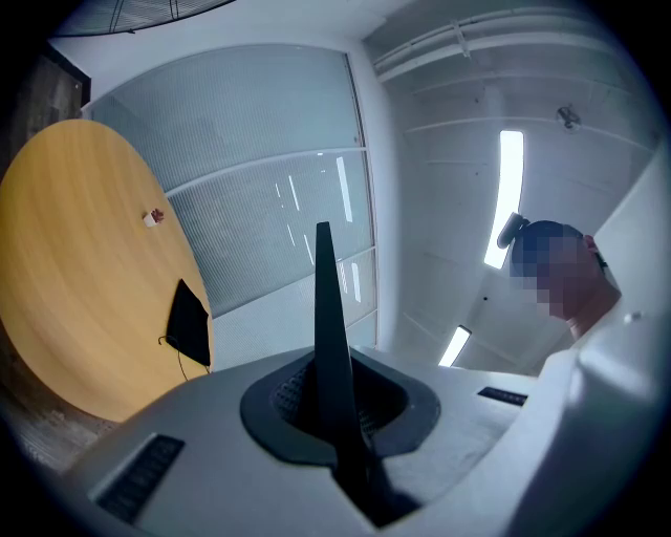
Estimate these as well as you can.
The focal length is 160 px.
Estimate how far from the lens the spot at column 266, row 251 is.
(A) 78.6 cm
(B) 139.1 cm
B
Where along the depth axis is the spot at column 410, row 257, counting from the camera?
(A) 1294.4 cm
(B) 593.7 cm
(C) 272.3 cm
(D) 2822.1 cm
C
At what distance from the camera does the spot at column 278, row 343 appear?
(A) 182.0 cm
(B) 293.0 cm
A
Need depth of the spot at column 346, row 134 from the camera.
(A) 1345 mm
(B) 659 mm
A
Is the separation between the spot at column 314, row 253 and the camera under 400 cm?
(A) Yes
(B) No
A
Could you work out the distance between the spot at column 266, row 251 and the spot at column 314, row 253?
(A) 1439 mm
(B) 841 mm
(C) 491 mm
C
